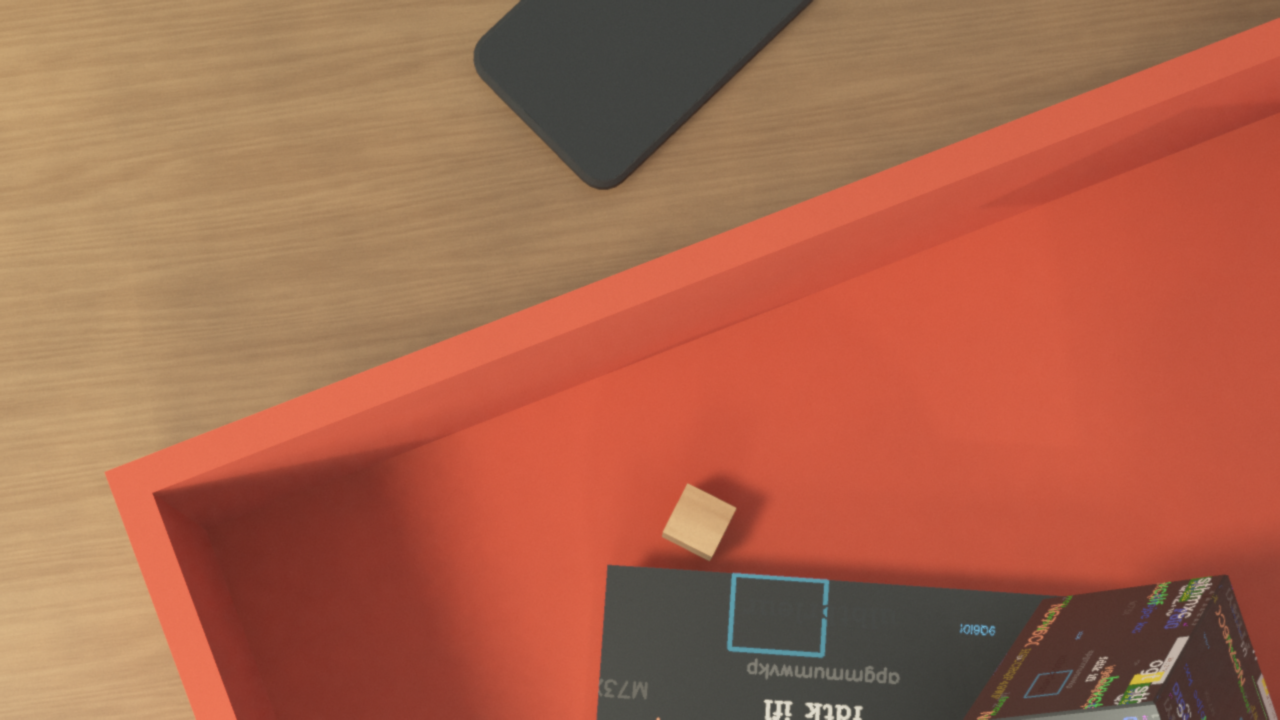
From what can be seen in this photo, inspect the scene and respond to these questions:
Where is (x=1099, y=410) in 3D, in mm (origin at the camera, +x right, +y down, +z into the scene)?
(154, 17, 979)

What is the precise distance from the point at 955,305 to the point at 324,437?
231mm

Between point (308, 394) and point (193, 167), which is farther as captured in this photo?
point (193, 167)

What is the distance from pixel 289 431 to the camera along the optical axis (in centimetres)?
85.7

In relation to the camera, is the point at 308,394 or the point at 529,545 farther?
the point at 529,545

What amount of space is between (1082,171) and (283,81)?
0.27 m

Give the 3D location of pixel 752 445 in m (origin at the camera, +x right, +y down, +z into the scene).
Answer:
(0.038, 0.029, 0.976)

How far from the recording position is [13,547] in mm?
971

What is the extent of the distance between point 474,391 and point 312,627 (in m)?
0.11

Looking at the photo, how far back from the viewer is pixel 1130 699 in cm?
83.1

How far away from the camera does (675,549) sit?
3.185 feet

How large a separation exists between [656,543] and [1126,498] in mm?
157

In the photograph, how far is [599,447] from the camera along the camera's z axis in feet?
3.20

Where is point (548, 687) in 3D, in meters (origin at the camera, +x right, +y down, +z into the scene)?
(-0.030, 0.108, 0.963)

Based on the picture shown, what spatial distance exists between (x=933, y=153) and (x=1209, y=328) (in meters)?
0.16

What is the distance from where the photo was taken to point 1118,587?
971 mm

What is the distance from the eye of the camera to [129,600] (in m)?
0.97

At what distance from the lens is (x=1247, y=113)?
0.97 meters

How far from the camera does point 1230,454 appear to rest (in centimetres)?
97.8

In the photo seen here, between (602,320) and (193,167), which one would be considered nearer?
(602,320)

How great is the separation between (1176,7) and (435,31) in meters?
0.25
